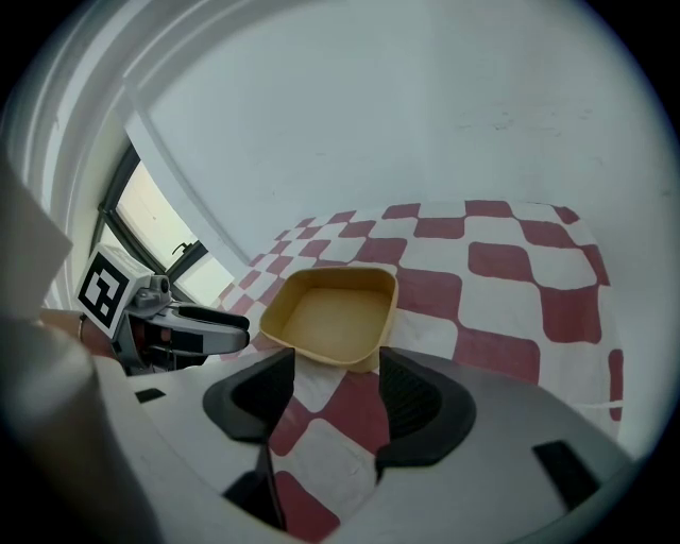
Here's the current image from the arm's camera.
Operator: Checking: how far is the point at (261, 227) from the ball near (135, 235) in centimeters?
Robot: I can't tell, because I don't see any ball.
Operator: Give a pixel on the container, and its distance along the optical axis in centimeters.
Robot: (330, 315), 17.1 cm
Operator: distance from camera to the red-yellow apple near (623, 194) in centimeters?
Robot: I can't tell, because I don't see any red-yellow apple.
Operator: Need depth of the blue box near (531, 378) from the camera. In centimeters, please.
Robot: I don't see any blue box in this image.
